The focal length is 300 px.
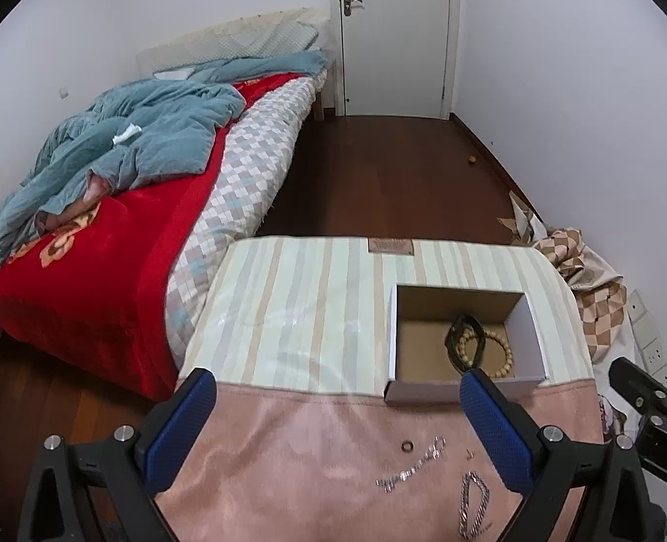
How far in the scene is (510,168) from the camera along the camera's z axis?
52.29 inches

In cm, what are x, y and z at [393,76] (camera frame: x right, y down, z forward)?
(44.4, -147.5, 185.6)

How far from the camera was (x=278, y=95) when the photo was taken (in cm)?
107.1

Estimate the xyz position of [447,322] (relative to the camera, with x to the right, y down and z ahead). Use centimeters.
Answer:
(15.3, 6.8, 37.2)

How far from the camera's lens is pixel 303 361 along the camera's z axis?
346 mm

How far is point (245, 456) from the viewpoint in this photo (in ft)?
0.88

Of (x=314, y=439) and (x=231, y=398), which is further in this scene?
(x=231, y=398)

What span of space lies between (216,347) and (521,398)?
1.314ft

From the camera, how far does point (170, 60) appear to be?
61.80 inches

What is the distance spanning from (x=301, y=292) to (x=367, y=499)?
28.4 cm

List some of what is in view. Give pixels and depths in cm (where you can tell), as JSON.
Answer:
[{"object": "ring", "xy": [407, 445]}, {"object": "bed", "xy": [92, 256], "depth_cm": 41.6}, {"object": "thick silver chain", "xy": [473, 505]}, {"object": "wooden bead bracelet", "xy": [504, 343]}, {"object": "open cardboard box", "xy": [535, 338], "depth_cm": 27.7}, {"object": "thin chain", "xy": [414, 468]}]

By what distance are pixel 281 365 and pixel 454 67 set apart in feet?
7.87

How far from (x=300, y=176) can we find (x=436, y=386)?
1.39 metres

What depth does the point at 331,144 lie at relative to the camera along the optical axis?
1.75 m

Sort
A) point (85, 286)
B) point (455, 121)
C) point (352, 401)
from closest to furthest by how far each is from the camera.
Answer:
point (352, 401) < point (85, 286) < point (455, 121)

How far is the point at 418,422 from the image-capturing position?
0.946 ft

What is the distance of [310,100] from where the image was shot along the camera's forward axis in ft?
3.96

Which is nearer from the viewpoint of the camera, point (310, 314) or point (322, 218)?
point (310, 314)
